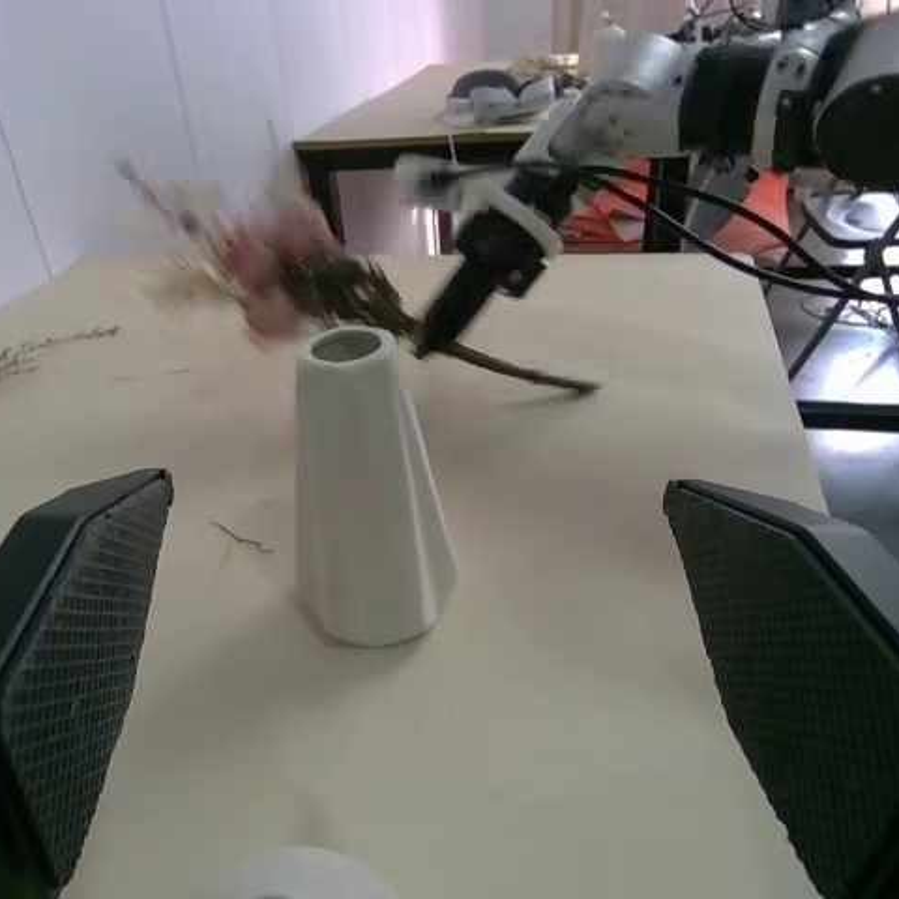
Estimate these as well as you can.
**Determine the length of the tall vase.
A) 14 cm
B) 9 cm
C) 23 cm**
A

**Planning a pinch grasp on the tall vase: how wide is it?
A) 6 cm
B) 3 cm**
A

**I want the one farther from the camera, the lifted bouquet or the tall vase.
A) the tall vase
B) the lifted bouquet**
B

